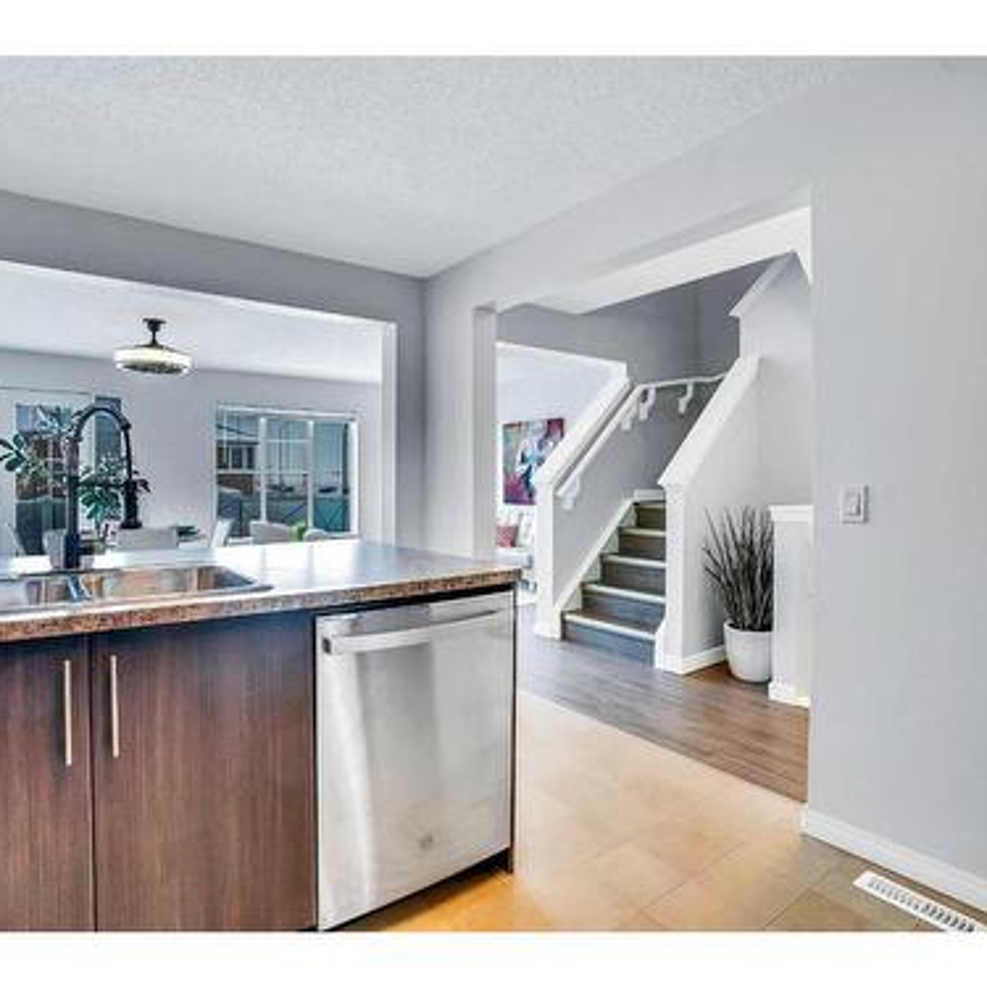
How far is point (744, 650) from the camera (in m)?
3.412
